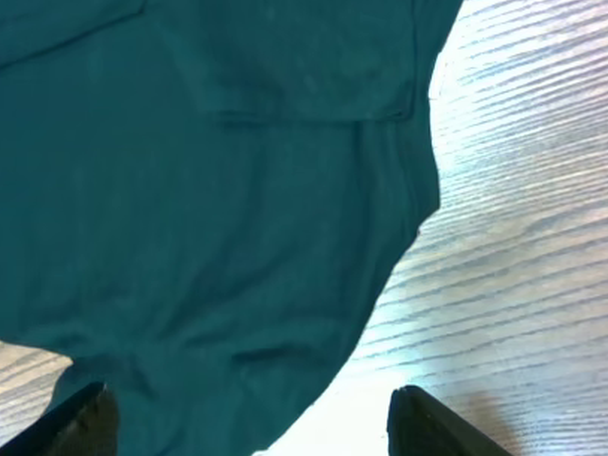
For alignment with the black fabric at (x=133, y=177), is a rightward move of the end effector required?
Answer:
no
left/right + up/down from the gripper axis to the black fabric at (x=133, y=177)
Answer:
The gripper should go 8.7 centimeters left and 3.8 centimeters down.
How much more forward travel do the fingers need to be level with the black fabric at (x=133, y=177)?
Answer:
Something like 26.5 centimeters.
